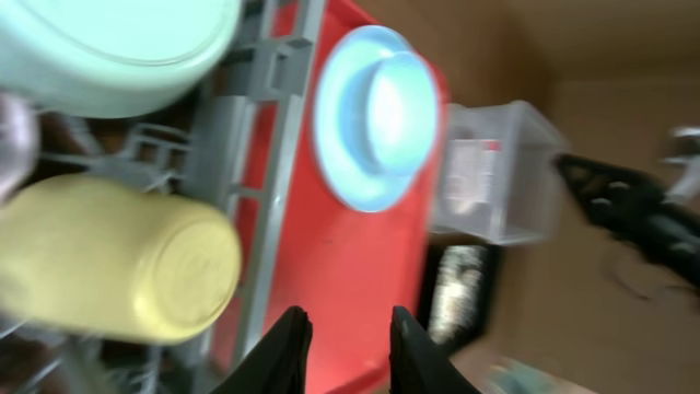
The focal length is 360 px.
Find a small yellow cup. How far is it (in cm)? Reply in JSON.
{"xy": [120, 256], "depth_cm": 13.1}
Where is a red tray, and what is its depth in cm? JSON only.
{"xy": [348, 273], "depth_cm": 39.3}
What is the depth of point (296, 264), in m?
0.332
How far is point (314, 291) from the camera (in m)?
0.356
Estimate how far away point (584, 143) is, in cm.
88.3
